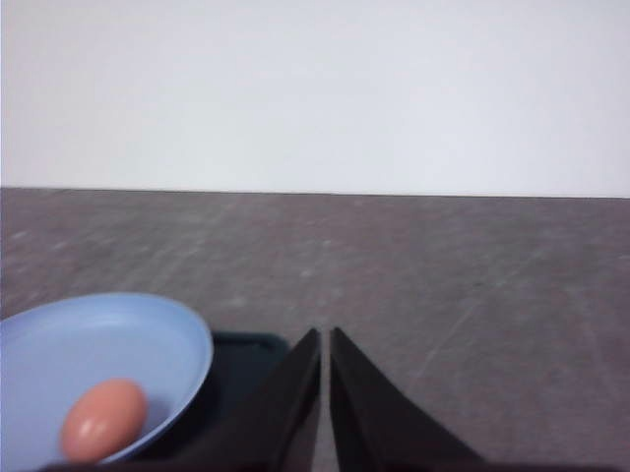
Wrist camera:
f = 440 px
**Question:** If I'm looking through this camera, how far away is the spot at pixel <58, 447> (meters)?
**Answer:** 0.288m

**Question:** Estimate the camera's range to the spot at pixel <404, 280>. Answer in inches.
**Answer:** 19.3in

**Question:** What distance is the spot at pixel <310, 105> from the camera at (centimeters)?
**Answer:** 69.1cm

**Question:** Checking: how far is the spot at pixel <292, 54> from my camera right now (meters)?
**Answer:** 0.661m

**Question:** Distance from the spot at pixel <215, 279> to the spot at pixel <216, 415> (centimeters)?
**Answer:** 20.0cm

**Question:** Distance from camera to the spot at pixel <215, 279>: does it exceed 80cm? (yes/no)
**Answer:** no

